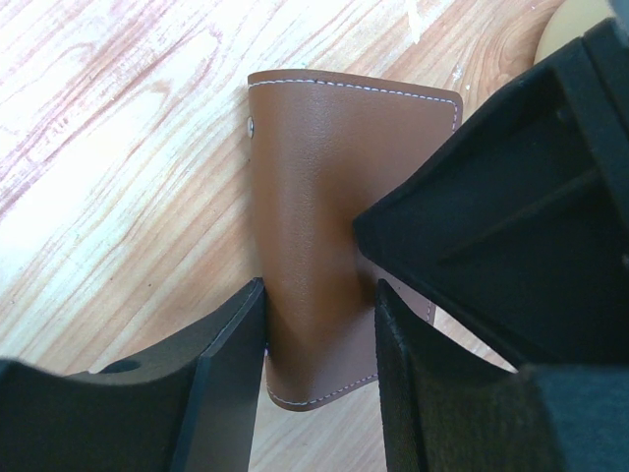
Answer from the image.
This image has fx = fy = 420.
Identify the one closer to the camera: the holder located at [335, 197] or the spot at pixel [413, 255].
The spot at pixel [413, 255].
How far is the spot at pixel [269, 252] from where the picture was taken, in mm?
139 mm.
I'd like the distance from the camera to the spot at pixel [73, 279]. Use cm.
13.4 cm.
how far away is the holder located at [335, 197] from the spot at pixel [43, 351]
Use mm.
103 mm.
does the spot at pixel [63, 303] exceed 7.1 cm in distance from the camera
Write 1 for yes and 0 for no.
1
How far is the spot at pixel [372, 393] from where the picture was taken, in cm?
18.5 cm.
